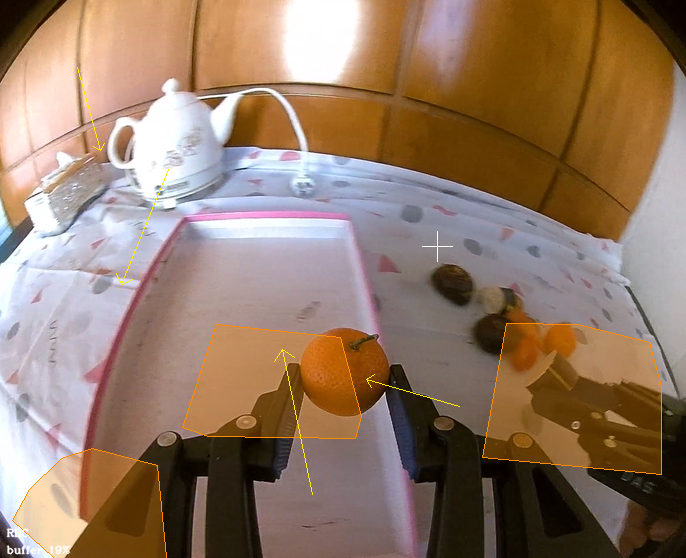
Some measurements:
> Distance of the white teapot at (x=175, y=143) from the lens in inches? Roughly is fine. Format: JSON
{"estimate_in": 11}
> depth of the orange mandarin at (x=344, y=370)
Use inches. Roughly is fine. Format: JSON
{"estimate_in": 4}
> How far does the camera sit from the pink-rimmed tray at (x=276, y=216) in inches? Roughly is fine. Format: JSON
{"estimate_in": 11}
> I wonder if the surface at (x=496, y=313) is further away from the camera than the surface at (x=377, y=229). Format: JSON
{"estimate": false}
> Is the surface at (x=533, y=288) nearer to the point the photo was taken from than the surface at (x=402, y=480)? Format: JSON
{"estimate": false}
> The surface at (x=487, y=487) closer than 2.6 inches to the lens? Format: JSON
{"estimate": false}
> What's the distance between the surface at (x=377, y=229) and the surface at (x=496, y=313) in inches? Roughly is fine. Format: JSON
{"estimate_in": 7}
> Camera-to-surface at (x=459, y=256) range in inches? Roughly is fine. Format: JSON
{"estimate_in": 13}
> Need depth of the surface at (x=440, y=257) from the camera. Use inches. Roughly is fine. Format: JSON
{"estimate_in": 12}
